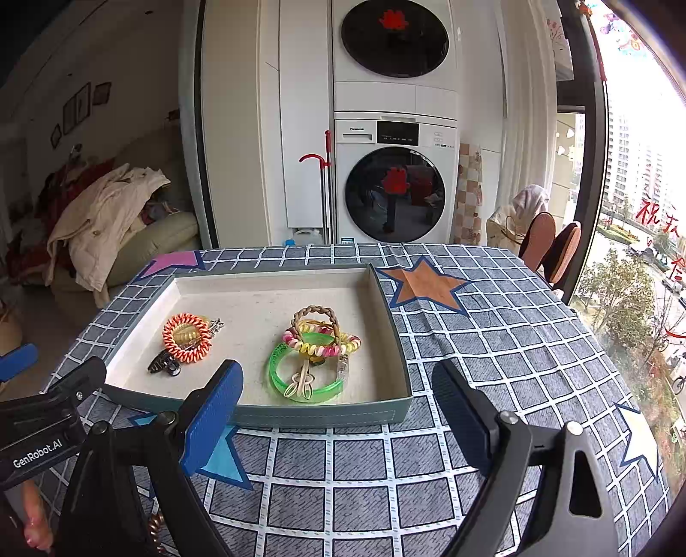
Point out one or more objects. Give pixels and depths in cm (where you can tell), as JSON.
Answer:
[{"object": "orange spiral hair tie", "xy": [187, 336]}, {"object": "pink-yellow beaded bracelet", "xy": [322, 344]}, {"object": "table", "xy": [492, 342], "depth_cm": 25.7}, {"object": "green bangle", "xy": [329, 392]}, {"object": "brown braided ring", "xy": [314, 318]}, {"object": "grey-green tray", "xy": [325, 417], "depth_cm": 17.4}]

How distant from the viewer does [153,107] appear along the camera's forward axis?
53.40 inches

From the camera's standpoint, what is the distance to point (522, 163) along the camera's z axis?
2.780 ft

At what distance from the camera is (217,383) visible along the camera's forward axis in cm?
8.7

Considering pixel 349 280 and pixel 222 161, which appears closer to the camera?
pixel 349 280

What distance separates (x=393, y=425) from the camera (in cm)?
18.8

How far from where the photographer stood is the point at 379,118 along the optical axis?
3.297 ft

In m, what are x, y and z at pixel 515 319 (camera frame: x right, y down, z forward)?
(0.231, 0.035, 0.281)

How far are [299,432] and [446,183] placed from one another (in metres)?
1.281

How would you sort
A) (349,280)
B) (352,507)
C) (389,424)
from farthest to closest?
(349,280), (389,424), (352,507)

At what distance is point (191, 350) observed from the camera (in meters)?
0.238

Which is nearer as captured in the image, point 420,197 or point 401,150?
point 401,150

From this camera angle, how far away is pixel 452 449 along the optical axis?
162 mm

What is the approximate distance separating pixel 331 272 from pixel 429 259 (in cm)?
18.5

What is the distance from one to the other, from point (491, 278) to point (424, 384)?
258mm

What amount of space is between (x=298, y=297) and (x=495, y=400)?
261 millimetres

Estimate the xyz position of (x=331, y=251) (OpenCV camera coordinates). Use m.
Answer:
(-0.007, -0.072, 0.460)

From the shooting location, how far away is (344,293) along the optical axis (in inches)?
13.68
